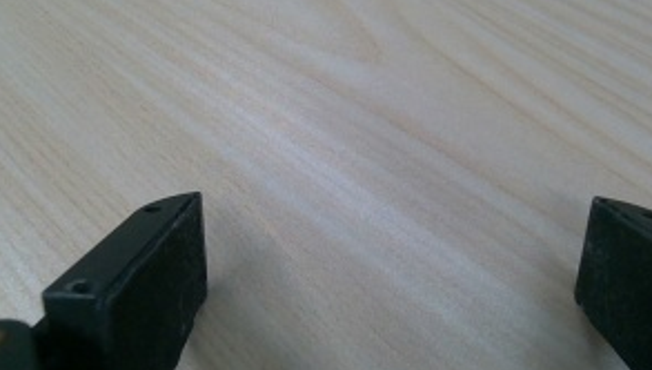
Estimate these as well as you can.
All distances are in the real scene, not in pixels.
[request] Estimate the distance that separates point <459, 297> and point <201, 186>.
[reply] 2.6 inches
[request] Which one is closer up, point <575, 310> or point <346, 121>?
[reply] point <575, 310>
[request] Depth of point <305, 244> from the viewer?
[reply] 4.3 inches
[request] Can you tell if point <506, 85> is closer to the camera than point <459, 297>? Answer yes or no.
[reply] no
